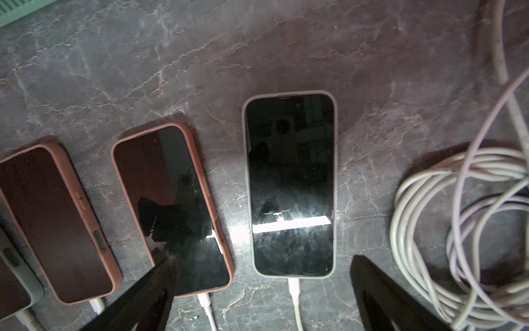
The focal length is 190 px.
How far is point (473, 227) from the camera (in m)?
0.151
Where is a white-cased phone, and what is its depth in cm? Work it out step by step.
Pixel: (291, 183)
Endpoints: (289, 92), (292, 277)
Size in the image = √((292 - 289)² + (277 - 92)²) = 185 px
Real size ≈ 14.9 cm
Depth = focal length × real size / size in the image = 190 × 14.9 / 185 = 15.3 cm
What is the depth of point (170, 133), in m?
0.156
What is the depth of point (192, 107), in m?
0.162
